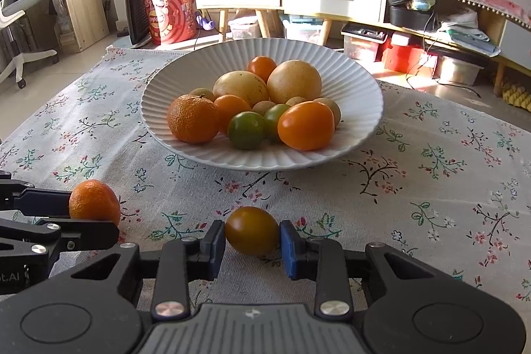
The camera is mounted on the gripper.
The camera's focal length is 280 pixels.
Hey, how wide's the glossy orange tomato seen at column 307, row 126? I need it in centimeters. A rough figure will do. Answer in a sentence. From the image, the width of the glossy orange tomato seen at column 307, row 126 is estimated at 4cm.
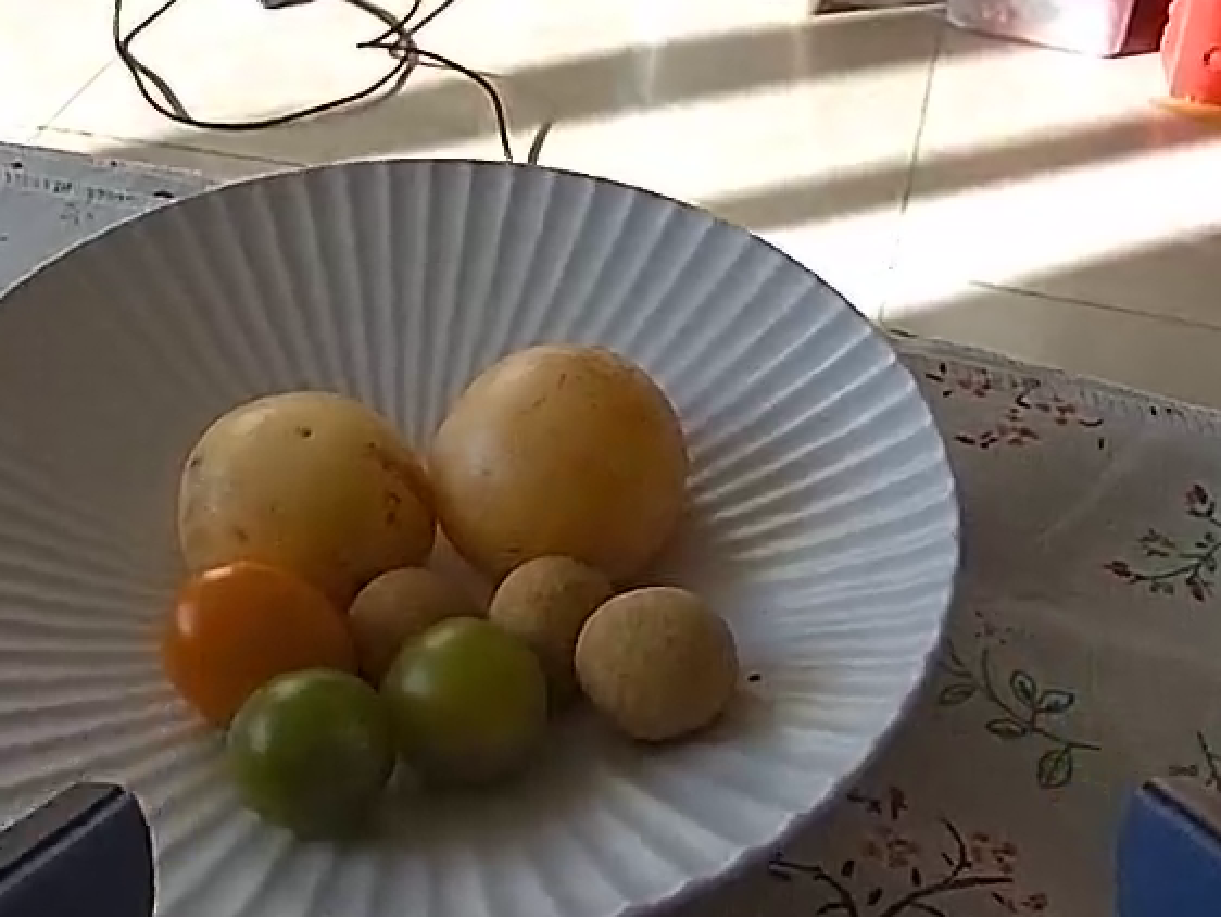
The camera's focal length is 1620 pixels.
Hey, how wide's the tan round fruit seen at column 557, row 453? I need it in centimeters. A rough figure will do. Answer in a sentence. From the image, the width of the tan round fruit seen at column 557, row 453 is estimated at 5cm.
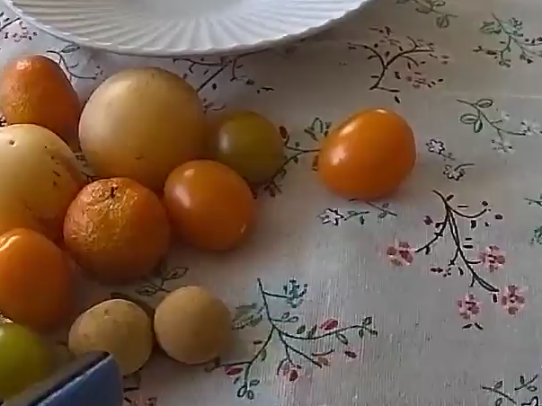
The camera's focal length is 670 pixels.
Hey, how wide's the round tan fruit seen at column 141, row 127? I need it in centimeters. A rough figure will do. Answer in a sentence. From the image, the width of the round tan fruit seen at column 141, row 127 is estimated at 5cm.
